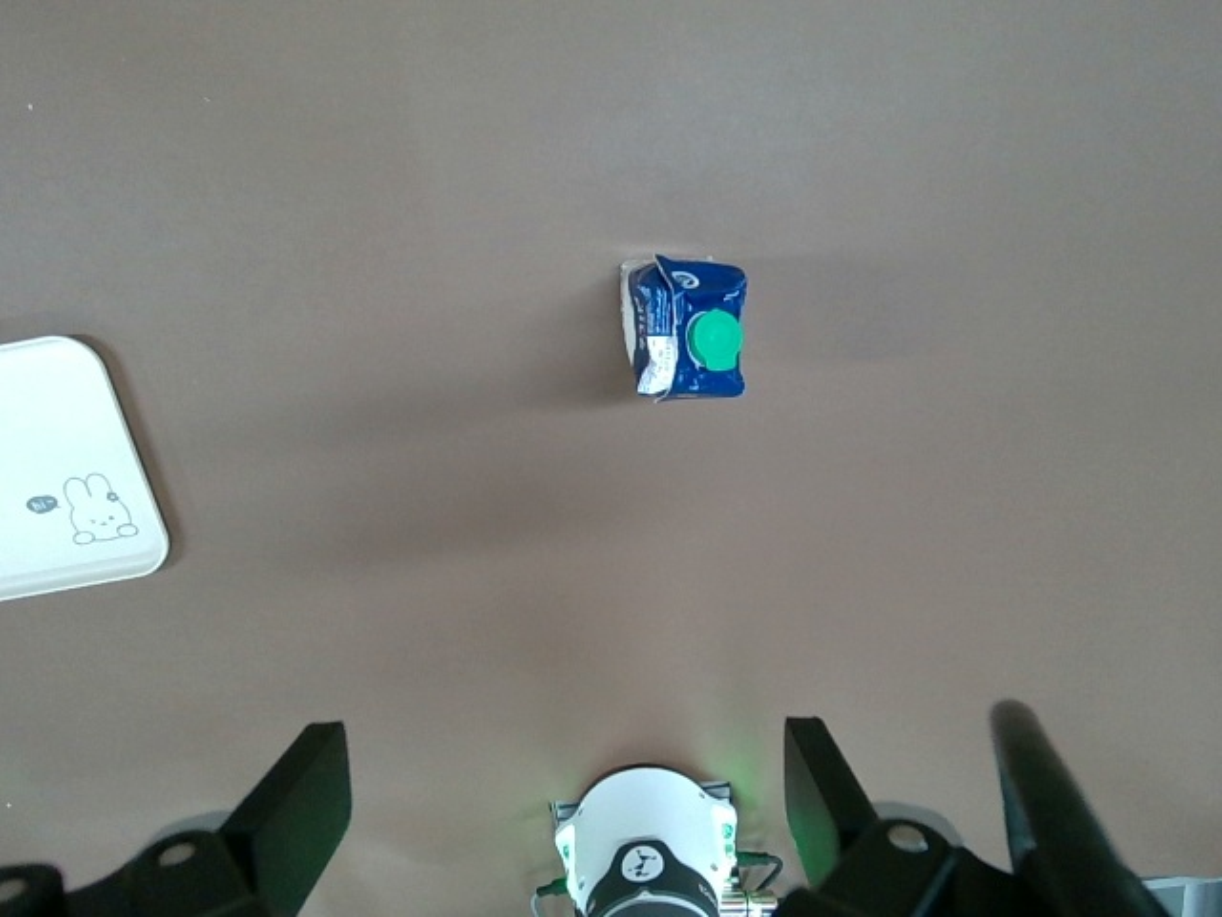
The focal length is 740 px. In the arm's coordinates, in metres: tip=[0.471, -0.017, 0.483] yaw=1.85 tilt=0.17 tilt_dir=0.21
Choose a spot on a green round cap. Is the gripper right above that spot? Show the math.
Green round cap: at (715, 333)
Where the gripper would land: (602, 372)
Offset right in the image ≈ 0.069 m
Offset up in the image ≈ 0.055 m
Image right, in the arm's axes = (cos(yaw), sin(yaw)) = (cos(1.85), sin(1.85)) = (-0.276, 0.961)
Image up, in the arm's axes = (-sin(yaw), cos(yaw)) = (-0.961, -0.276)
Move = offset right · image right + offset up · image up = 0.069 · (-0.276, 0.961) + 0.055 · (-0.961, -0.276) = (-0.072, 0.051) m
Target = tip + move = (0.471, -0.017) + (-0.072, 0.051) = (0.399, 0.034) m
Length of the move = √((-0.072)² + 0.051²) = 0.088 m
Lined up (within 0.02 m)? 0.088 ≥ 0.02, so no
